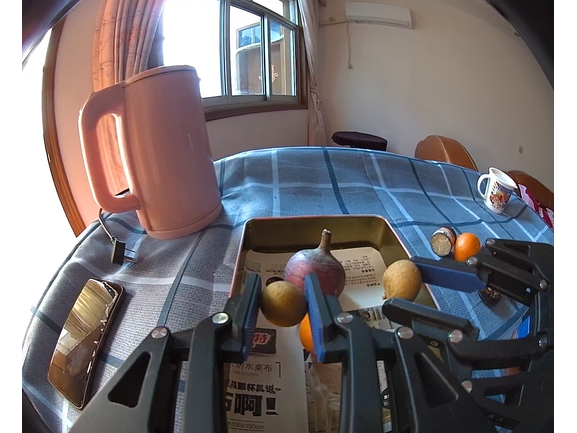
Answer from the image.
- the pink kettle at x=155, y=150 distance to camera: 20.0 centimeters
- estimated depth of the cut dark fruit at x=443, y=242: 20.1 centimeters
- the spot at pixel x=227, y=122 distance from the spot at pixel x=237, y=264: 129.8 centimeters
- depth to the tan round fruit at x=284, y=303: 9.9 centimeters
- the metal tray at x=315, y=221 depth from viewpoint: 20.6 centimeters
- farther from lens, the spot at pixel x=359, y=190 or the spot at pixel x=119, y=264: the spot at pixel x=359, y=190
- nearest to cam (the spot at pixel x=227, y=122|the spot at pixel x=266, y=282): the spot at pixel x=266, y=282
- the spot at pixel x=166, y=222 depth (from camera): 24.5 centimeters
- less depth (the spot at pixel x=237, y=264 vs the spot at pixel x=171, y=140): the spot at pixel x=237, y=264
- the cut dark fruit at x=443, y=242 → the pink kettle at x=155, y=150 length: 37.8 centimeters
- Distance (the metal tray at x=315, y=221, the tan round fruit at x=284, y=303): 12.1 centimeters
